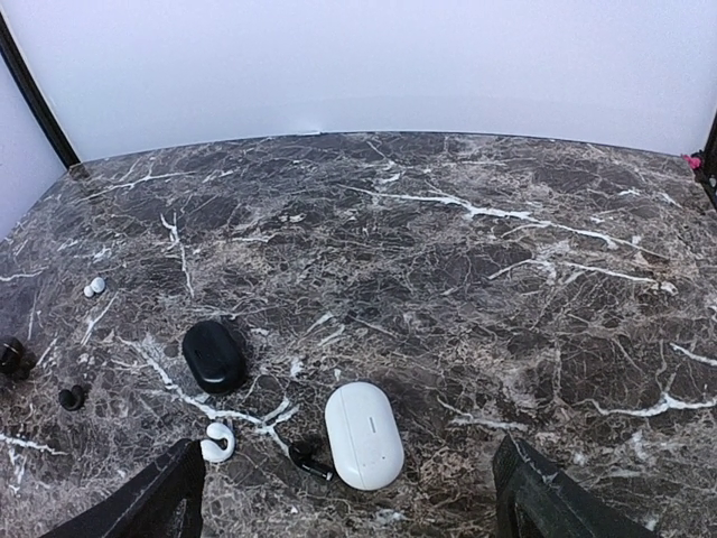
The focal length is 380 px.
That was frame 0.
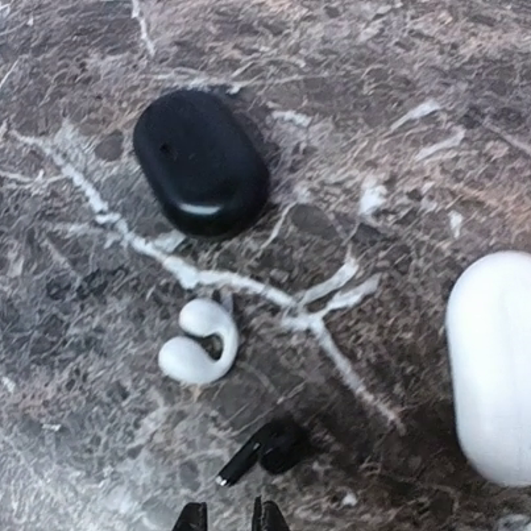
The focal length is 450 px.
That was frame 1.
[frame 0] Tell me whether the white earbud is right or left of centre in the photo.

Left.

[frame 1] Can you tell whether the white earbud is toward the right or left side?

Left.

